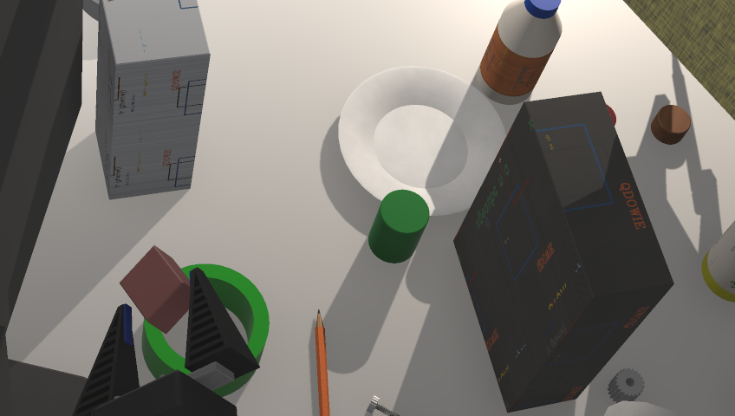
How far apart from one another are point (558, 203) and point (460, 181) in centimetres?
27.0

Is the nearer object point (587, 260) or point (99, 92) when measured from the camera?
point (587, 260)

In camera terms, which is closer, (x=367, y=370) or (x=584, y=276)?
(x=584, y=276)

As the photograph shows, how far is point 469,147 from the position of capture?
1.362 m

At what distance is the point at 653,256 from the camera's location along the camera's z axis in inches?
42.03

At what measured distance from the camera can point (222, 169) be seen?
4.300ft

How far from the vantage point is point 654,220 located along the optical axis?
1.366 meters

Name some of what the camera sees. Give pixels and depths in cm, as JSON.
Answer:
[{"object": "cylinder", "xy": [398, 226], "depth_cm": 124.7}, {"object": "block", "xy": [159, 289], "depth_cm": 90.9}]

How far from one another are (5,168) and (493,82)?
0.572 meters

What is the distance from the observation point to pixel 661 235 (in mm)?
1360

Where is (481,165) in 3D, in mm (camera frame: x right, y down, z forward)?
(105, -39, 1348)

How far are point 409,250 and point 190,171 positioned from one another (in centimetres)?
20.2

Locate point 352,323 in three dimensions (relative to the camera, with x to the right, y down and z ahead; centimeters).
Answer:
(-1.3, 9.9, 126.3)

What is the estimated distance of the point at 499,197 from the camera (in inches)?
46.85

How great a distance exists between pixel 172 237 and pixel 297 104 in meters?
0.182

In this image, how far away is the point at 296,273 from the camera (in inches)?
50.22

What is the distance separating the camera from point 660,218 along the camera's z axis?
53.87 inches

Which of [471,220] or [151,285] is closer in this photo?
[151,285]
